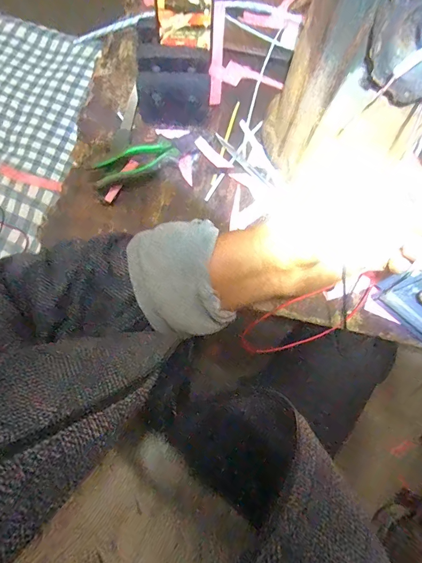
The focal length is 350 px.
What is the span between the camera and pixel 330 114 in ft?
1.270

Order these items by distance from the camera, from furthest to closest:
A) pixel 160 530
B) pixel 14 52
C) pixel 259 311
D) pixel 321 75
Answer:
1. pixel 14 52
2. pixel 259 311
3. pixel 321 75
4. pixel 160 530

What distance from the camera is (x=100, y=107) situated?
527 mm

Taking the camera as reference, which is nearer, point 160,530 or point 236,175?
point 160,530

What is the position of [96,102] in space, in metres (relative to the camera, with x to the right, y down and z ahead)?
(-0.173, -0.272, 0.527)

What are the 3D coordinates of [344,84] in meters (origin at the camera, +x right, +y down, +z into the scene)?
(0.135, -0.200, 0.351)

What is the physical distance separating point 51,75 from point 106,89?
0.329 m

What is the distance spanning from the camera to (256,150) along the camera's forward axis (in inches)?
21.04

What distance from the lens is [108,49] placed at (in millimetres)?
555

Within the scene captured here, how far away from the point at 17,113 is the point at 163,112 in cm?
42.7

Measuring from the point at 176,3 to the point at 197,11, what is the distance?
0.094 feet

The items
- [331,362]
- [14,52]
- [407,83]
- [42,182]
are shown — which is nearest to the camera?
[407,83]

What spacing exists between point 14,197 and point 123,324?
57.1 centimetres

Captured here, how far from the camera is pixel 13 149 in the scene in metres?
0.728

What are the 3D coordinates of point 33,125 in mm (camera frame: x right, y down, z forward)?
(-377, -331, 736)

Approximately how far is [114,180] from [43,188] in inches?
11.80

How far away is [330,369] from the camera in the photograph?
1.777 feet

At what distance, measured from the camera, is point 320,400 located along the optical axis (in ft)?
1.766

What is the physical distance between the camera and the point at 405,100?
31.3 centimetres

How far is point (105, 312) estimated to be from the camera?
0.286 metres

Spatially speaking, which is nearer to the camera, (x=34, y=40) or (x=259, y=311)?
(x=259, y=311)

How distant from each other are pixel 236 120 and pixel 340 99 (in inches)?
8.39
